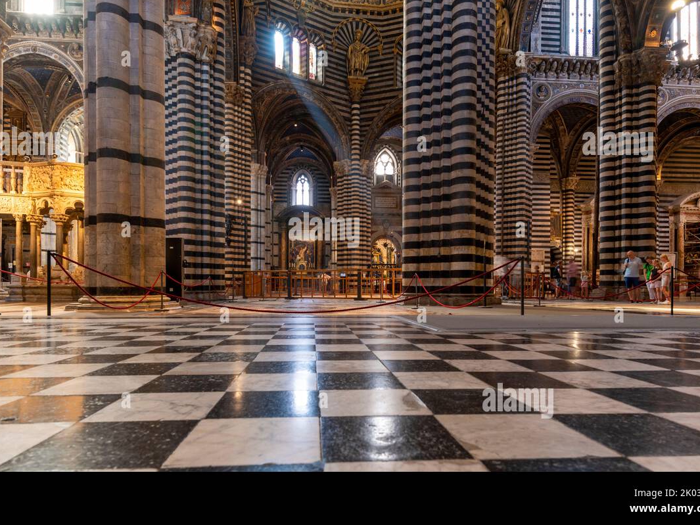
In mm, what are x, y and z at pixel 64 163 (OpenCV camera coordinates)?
(-8325, -2869, 12471)

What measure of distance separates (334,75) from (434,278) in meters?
21.5

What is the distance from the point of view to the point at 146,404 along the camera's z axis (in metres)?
1.95

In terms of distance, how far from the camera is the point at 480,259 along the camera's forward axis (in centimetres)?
1143

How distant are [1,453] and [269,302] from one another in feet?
39.6

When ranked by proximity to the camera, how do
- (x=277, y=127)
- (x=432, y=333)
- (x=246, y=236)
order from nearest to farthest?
(x=432, y=333)
(x=246, y=236)
(x=277, y=127)

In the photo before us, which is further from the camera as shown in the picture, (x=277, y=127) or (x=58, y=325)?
(x=277, y=127)

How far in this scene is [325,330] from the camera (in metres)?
5.42

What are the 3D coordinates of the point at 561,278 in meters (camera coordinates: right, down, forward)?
(11.98, 0.90, 26.08)

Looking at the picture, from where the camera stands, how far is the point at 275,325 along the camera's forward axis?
5980 millimetres

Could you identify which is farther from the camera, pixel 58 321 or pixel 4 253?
pixel 4 253

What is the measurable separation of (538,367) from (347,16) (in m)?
30.1

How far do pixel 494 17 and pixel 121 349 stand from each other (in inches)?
517

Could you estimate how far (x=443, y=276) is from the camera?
37.4 ft

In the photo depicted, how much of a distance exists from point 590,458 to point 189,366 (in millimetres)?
2364

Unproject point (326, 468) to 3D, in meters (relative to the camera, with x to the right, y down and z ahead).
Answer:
(-0.07, 0.59, 1.28)

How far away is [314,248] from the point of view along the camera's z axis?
39251 millimetres

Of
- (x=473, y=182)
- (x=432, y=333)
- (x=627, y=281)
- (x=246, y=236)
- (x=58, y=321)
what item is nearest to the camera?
(x=432, y=333)

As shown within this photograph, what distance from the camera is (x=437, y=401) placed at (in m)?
2.10

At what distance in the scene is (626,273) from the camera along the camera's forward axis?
13943mm

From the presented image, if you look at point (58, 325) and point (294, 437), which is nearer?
point (294, 437)

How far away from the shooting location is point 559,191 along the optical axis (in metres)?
31.2
